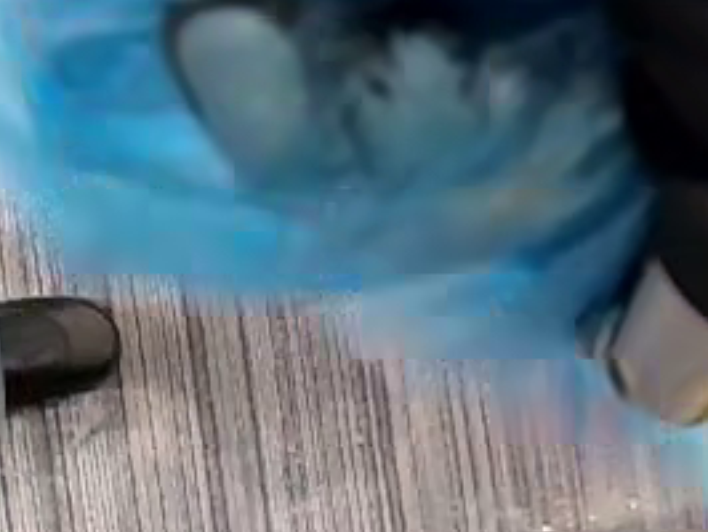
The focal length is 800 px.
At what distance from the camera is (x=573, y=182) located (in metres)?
0.086

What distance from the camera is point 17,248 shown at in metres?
0.599

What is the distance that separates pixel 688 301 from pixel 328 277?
1.61 inches

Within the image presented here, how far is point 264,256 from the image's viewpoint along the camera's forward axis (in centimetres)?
9.6

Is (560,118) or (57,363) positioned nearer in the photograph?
(560,118)

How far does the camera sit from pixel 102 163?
0.100 metres

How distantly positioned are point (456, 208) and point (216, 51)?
0.029m

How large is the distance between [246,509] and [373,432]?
0.108 meters

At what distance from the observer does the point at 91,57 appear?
0.095 m

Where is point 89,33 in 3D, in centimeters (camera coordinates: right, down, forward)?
(-2.6, -2.4, 9.3)

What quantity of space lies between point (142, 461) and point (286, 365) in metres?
0.118

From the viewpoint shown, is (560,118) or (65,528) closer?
(560,118)

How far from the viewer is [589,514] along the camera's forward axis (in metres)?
0.644

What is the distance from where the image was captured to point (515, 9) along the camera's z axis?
0.252ft

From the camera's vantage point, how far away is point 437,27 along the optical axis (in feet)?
0.258

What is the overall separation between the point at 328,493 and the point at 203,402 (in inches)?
4.46

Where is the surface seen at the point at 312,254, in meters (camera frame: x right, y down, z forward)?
(-0.004, -0.001, 0.094)

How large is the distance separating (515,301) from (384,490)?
1.791ft

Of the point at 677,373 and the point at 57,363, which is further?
the point at 57,363

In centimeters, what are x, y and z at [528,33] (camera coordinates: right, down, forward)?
(1.7, -2.2, 7.8)

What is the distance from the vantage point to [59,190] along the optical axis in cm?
10.4
